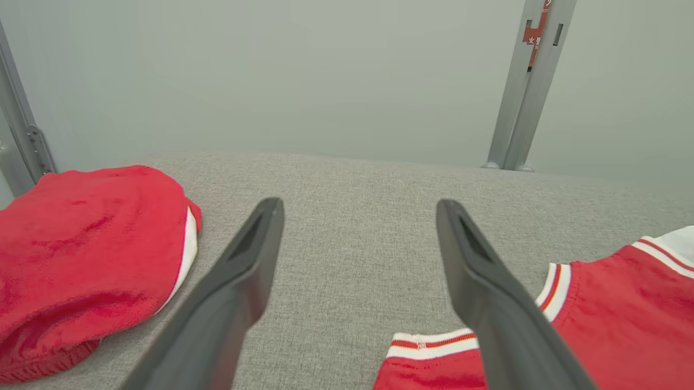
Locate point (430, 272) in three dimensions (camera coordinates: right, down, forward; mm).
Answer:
(59, 55, 269)

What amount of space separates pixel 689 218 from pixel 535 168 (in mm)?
391

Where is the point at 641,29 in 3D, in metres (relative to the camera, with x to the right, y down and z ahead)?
(0.474, -0.268, 0.590)

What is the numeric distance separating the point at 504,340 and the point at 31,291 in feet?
0.783

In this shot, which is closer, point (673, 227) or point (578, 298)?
point (578, 298)

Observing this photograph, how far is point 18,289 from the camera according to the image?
7.89 inches

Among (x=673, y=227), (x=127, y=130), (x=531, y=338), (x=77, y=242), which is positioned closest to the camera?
(x=531, y=338)

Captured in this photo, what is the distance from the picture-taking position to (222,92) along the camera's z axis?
0.712m

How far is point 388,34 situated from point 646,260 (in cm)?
50.7

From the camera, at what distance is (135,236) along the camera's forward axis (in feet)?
0.843

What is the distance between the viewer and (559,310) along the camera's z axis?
0.239m

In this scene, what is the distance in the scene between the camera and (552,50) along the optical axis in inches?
24.53

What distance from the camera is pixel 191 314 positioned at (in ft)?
0.232

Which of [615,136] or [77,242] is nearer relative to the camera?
[77,242]

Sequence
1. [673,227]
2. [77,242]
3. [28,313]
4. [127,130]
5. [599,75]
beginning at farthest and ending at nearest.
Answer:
[127,130] → [599,75] → [673,227] → [77,242] → [28,313]

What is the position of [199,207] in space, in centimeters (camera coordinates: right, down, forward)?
(-12.3, 1.1, 31.6)

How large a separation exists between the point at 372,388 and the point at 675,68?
75.3 cm

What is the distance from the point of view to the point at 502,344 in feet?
0.250

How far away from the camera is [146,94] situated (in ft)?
2.397

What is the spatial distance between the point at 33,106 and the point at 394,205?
0.837 m

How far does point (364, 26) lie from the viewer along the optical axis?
63.0 centimetres

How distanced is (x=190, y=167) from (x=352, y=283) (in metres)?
0.249

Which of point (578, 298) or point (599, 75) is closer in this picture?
point (578, 298)
